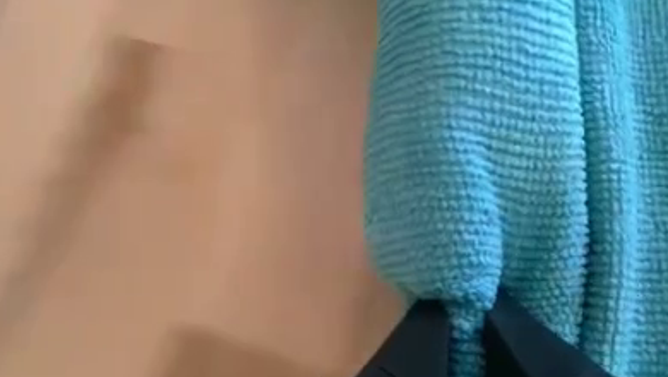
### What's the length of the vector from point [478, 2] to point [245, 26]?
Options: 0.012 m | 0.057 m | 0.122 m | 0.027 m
0.057 m

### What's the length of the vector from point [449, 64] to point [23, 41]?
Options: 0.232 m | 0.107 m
0.107 m

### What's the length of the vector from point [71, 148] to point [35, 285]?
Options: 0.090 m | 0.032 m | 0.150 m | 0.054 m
0.032 m

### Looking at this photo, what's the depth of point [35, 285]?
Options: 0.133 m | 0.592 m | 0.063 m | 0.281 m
0.133 m

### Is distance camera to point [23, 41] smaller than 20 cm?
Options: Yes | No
Yes

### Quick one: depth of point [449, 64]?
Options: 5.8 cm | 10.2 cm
10.2 cm

